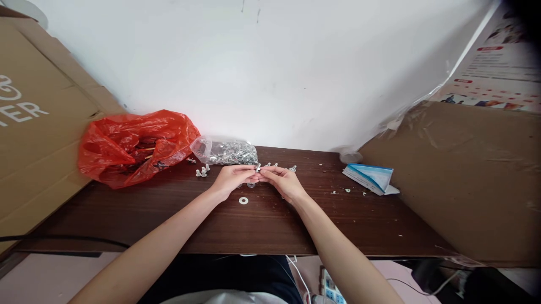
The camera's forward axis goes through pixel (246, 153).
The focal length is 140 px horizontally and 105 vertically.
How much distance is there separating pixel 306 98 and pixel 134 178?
1.763 ft

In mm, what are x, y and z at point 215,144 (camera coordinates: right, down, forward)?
(-105, -42, 454)

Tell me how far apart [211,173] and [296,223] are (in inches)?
9.87

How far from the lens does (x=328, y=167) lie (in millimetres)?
469

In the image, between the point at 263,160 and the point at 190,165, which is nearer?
the point at 190,165

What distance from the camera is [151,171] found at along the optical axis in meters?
0.314

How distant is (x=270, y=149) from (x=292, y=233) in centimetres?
33.0

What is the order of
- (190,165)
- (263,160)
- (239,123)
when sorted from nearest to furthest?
(190,165), (263,160), (239,123)

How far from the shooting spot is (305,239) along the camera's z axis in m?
0.261

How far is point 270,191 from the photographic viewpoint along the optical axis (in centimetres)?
34.6

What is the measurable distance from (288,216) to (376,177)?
313 mm

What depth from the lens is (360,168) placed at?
1.328ft

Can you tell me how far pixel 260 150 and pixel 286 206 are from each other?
257mm

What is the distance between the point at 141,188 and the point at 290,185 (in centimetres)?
34.0

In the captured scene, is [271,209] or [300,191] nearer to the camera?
[300,191]

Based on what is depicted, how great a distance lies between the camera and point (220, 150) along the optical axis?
0.456 m

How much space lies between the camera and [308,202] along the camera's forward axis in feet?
0.855

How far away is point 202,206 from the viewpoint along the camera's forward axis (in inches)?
9.14

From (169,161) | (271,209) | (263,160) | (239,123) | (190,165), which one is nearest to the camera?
(271,209)

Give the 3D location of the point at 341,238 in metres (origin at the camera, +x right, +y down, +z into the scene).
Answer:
(0.154, 0.183, 0.222)

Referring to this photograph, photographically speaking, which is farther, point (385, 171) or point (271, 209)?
point (385, 171)

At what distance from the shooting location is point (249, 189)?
34.2 cm

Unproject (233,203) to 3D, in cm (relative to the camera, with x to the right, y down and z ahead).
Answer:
(-3.0, 14.7, 30.3)
